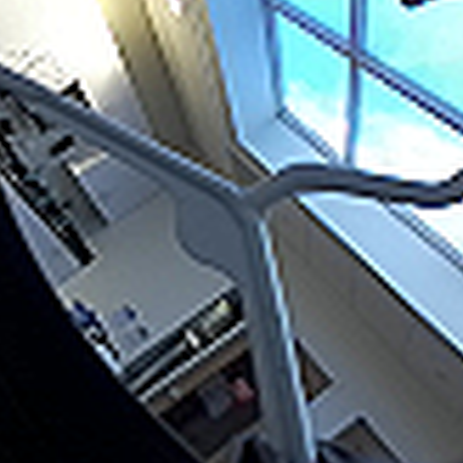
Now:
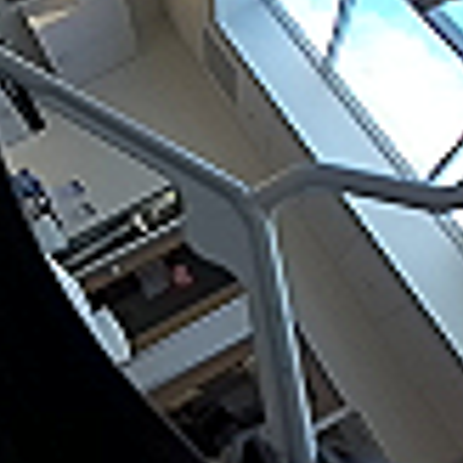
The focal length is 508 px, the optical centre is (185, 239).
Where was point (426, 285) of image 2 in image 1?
out of view
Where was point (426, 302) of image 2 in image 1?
out of view
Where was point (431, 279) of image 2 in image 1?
out of view
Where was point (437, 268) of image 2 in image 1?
out of view
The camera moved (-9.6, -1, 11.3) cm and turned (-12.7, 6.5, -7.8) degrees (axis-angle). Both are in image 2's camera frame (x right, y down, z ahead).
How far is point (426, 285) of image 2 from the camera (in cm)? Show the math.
Same point in image 1: out of view, so can't triangulate
Depth ≈ 352.6 cm
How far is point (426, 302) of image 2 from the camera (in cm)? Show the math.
Same point in image 1: out of view, so can't triangulate
Depth ≈ 349.0 cm
